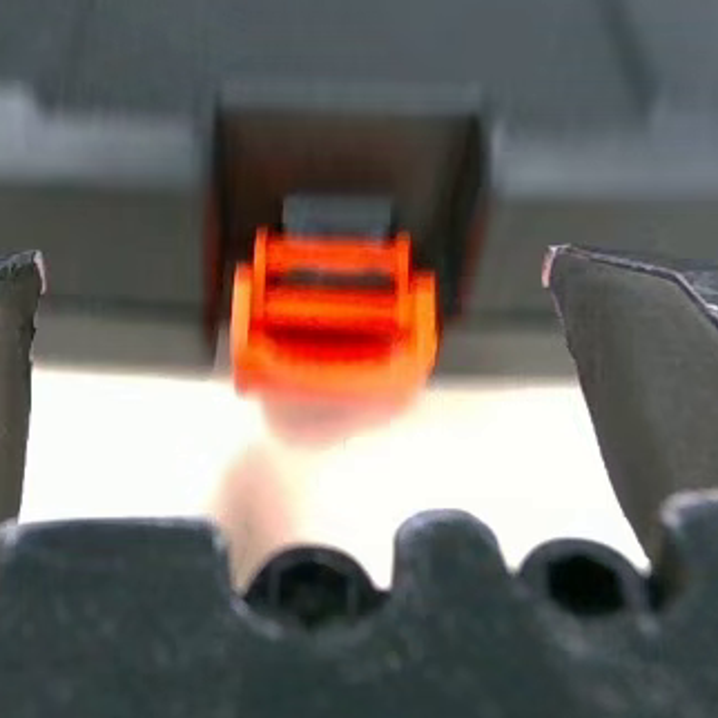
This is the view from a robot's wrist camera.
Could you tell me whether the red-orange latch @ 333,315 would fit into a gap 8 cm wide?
yes
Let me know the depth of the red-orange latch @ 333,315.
138 mm
